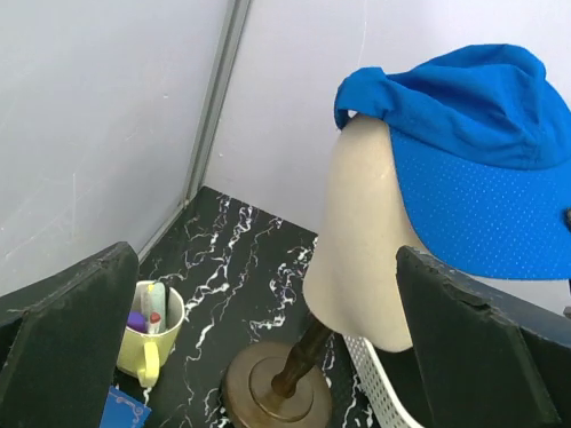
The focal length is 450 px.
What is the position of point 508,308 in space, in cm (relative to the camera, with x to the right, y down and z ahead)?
(4.6, 1.9, 9.3)

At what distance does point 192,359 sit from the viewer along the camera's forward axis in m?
0.630

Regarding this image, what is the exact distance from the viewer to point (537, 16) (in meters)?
0.638

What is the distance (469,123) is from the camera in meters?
0.322

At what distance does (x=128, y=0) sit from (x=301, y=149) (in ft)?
1.522

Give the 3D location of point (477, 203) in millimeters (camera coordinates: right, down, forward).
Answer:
(137, -8, 321)

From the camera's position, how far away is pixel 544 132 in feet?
1.055

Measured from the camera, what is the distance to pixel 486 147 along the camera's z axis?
0.320 m

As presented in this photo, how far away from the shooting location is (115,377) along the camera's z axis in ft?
1.888

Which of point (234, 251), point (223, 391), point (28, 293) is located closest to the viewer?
point (28, 293)

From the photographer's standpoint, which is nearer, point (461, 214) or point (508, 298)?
point (508, 298)

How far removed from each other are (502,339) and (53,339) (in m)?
0.088

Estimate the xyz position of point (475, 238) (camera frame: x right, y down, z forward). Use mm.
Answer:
(133, 17, 317)

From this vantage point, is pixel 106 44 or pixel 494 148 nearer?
pixel 494 148

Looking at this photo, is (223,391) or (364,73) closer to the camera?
(364,73)

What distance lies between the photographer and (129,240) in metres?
0.706

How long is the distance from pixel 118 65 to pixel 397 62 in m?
0.450

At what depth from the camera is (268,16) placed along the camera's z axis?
28.54 inches

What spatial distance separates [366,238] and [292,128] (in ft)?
1.652

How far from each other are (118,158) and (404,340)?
395 millimetres

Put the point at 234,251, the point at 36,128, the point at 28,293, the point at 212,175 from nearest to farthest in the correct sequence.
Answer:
1. the point at 28,293
2. the point at 36,128
3. the point at 234,251
4. the point at 212,175

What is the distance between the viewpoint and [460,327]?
10.3 cm

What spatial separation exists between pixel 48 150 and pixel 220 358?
38.0cm
